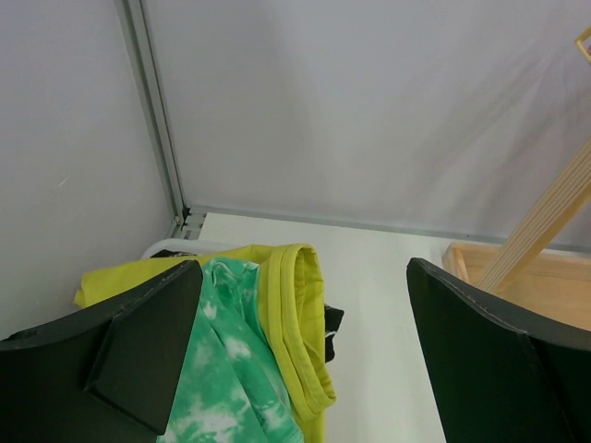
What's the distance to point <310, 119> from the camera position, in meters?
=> 0.609
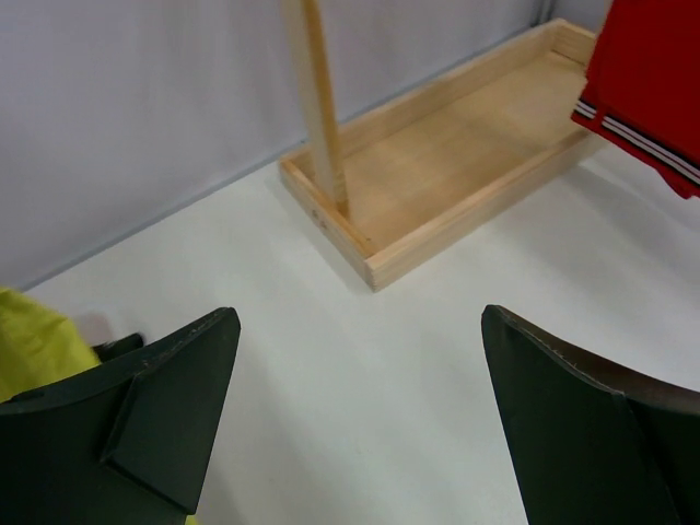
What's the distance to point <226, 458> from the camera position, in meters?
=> 0.415
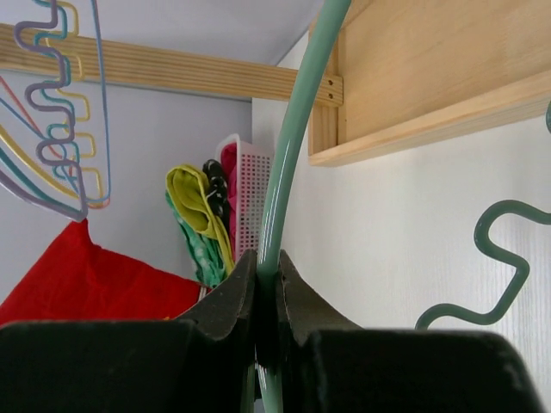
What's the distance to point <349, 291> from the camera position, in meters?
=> 0.524
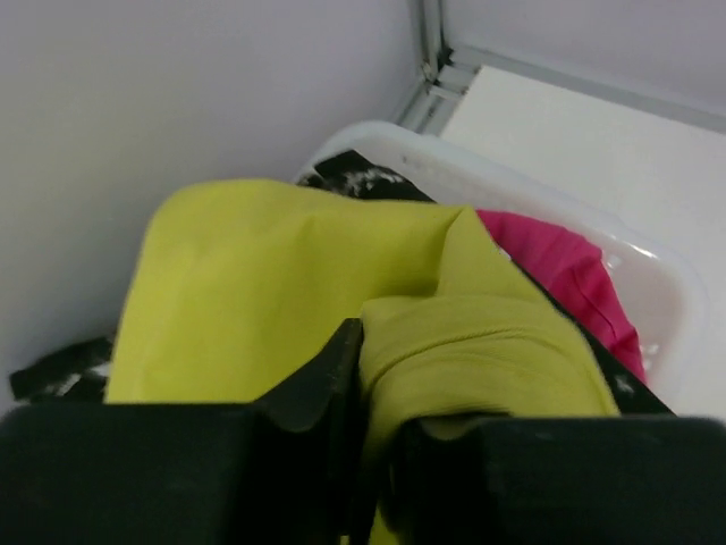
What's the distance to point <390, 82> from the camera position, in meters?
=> 0.472
